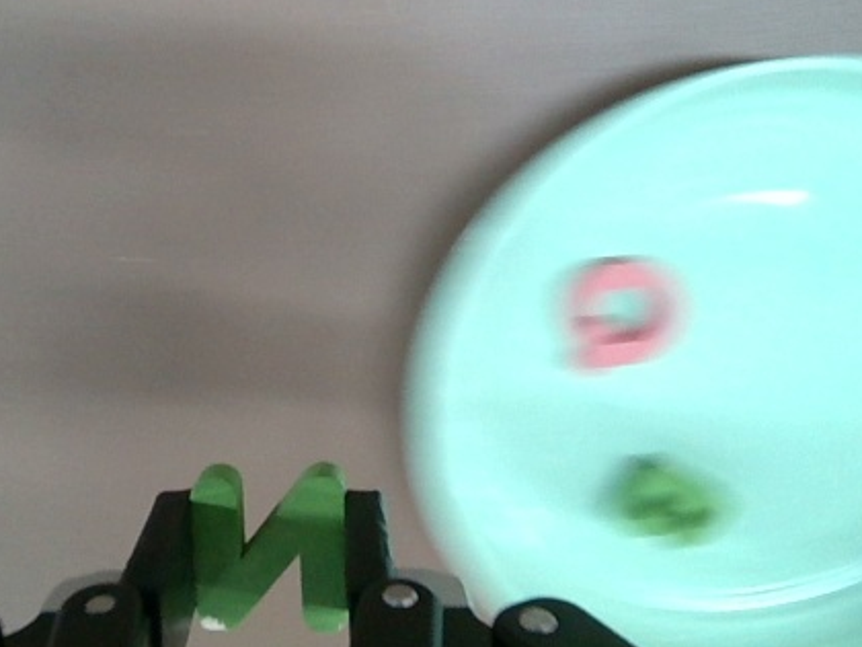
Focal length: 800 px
**what is distance of the dark green letter at [663, 498] to the camera
Reply in plain English.**
The dark green letter at [663, 498] appears at a camera distance of 25.0 centimetres.

**Let me know whether the pink-red letter at [620, 315] exceeds 7 centimetres in width. Write 1 for yes and 0 for no.**
0

**Please check if the dark green letter at [663, 498]'s width goes beyond 6 centimetres. Write 1 for yes and 0 for no.**
0

**What's the distance from my viewpoint to the mint green plate? Reply in plain English.**
The mint green plate appears at a camera distance of 23.1 centimetres.

**Give an estimate of the overall length of the dark green letter at [663, 498]. Reply in plain English.**
The actual length of the dark green letter at [663, 498] is close to 3.5 centimetres.

**Estimate how far the mint green plate at [821, 241] lies from the pink-red letter at [620, 315] in the physical scene. Reply in plain English.**
The pink-red letter at [620, 315] and the mint green plate are 6.1 centimetres apart.

